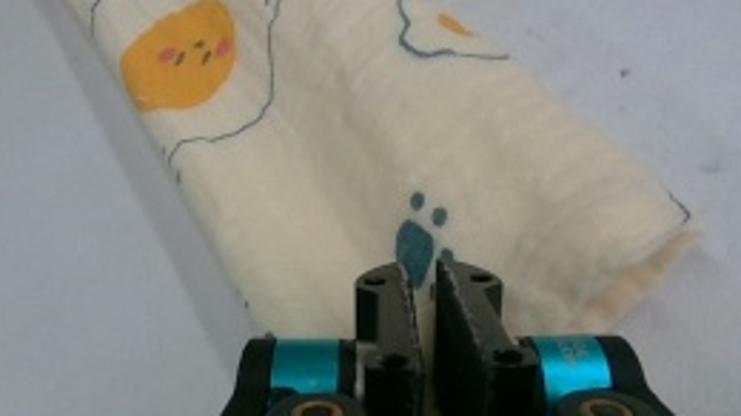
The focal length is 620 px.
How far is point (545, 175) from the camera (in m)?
0.106
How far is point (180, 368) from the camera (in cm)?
13.6
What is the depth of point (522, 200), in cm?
10.6
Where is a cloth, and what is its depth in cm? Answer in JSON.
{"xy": [366, 143], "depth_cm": 13.0}
